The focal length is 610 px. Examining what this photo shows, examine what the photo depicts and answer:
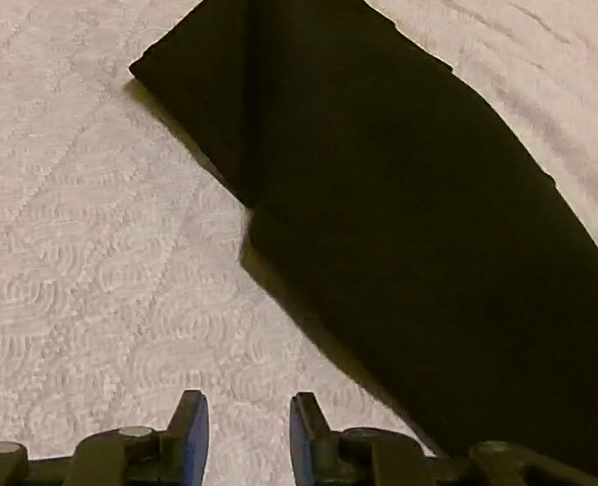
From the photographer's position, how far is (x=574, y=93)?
17.84 inches

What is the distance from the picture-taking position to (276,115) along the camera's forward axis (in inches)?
12.10

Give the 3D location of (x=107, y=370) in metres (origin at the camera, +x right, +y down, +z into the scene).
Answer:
(-0.074, 0.049, 0.228)

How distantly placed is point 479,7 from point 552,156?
0.154m

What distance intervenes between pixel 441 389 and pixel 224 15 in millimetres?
238

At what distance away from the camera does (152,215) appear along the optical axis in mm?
277

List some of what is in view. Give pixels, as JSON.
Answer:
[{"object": "black garment", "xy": [394, 192]}]

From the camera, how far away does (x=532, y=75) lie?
441 millimetres

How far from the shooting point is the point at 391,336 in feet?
0.876

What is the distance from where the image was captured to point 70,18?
33.1 centimetres

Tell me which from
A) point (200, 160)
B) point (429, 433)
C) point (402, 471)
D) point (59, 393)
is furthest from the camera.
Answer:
point (200, 160)

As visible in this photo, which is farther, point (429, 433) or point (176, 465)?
point (429, 433)

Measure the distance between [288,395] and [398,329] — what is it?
5.7 cm

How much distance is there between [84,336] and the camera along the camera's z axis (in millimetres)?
232

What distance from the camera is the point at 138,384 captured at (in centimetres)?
22.9

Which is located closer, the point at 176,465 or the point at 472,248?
the point at 176,465

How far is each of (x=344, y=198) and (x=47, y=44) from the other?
18.6 centimetres

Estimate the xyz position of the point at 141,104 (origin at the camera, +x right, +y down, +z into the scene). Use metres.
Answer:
(-0.082, -0.073, 0.312)
